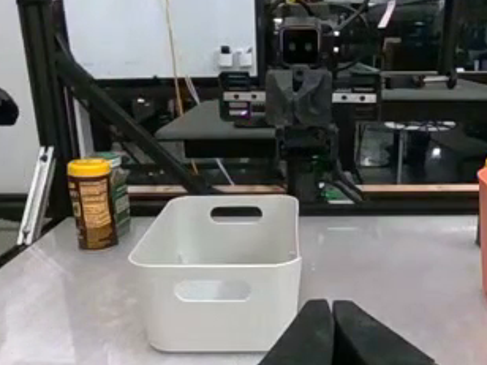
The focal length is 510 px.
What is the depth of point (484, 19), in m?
2.38
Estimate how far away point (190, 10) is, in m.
2.43
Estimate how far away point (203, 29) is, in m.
2.45
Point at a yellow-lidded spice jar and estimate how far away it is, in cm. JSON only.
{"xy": [89, 171], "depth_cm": 61.0}
